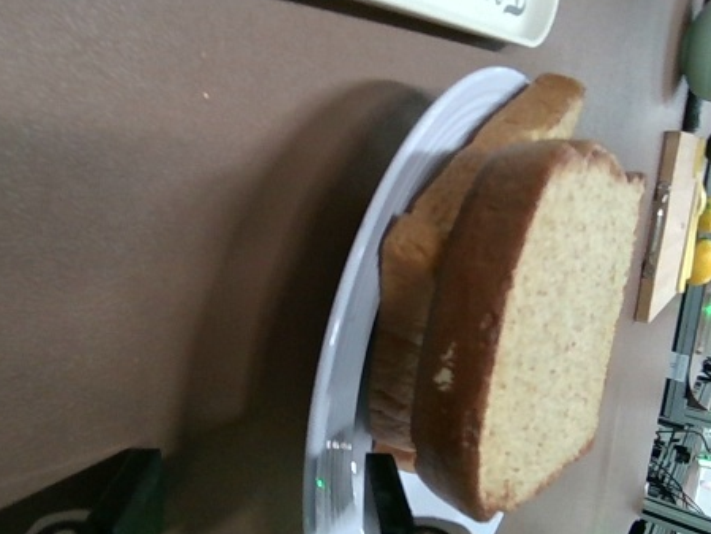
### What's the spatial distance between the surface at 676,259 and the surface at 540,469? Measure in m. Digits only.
0.819

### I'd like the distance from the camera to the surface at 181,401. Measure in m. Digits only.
0.158

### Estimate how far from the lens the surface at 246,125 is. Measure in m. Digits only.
0.163

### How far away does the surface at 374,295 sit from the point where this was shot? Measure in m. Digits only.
0.176

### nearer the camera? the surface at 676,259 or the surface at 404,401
surface at 404,401

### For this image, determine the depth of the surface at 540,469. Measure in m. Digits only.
0.190

